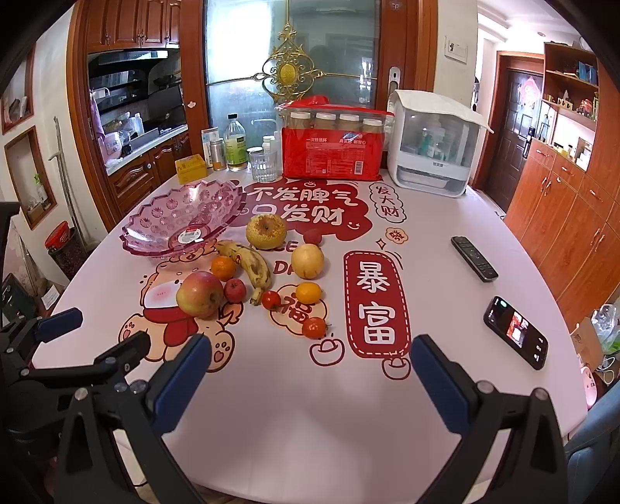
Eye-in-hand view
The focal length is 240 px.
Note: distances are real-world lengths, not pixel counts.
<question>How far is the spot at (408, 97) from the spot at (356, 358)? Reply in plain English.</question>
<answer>The spot at (408, 97) and the spot at (356, 358) are 61.3 cm apart.</answer>
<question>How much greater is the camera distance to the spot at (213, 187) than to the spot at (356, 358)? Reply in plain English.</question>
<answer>The depth gap between the spot at (356, 358) and the farther spot at (213, 187) is 22.0 cm.</answer>
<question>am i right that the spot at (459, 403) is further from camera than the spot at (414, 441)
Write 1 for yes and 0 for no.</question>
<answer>0</answer>
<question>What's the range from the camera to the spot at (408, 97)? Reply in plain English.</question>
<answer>The picture puts the spot at (408, 97) at a depth of 46.0 cm.</answer>
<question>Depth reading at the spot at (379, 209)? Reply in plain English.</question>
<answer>In camera coordinates, the spot at (379, 209) has a depth of 54.3 cm.</answer>
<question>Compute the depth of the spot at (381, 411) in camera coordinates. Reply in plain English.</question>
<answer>By my estimate, the spot at (381, 411) is 22.7 cm from the camera.</answer>
